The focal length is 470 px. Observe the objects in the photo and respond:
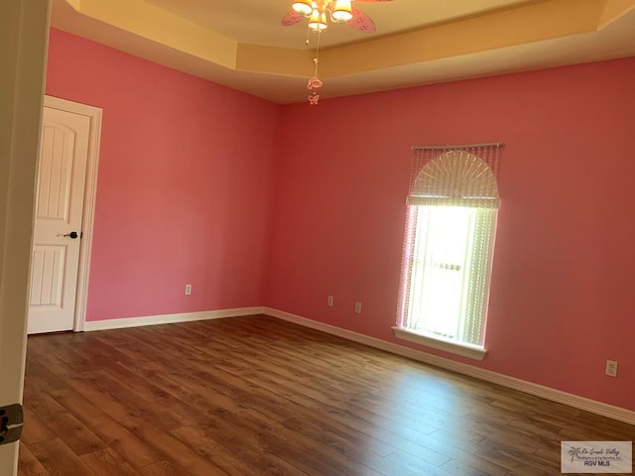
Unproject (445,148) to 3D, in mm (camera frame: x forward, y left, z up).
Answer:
(4570, -1250, 874)

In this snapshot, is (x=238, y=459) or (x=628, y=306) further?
(x=628, y=306)

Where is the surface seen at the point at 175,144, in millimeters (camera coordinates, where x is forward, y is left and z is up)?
(5133, 1556, 1025)

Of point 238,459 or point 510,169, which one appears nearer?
point 238,459

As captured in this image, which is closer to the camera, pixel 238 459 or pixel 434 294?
pixel 238 459

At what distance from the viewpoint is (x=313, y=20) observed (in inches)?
123

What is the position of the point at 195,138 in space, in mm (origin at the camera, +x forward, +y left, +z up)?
(5309, 1374, 1127)

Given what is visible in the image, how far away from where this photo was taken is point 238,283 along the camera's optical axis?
5965 mm

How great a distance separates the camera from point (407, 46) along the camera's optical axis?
4238 mm

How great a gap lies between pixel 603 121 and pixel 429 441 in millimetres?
2816

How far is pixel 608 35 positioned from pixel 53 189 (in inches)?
185

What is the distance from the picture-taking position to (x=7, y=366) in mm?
655

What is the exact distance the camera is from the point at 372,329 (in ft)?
16.7

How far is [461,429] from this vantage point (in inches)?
122

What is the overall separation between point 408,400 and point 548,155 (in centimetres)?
235

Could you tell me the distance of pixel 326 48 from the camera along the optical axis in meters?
4.76

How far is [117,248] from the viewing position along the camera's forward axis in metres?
4.79

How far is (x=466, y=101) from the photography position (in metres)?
4.48

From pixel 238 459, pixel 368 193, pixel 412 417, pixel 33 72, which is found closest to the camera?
pixel 33 72

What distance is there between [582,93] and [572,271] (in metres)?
1.45

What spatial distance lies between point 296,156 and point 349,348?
2523 mm

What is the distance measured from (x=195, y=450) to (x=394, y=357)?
8.52 ft

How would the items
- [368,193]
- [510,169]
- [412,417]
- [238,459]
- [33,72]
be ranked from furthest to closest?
[368,193] → [510,169] → [412,417] → [238,459] → [33,72]
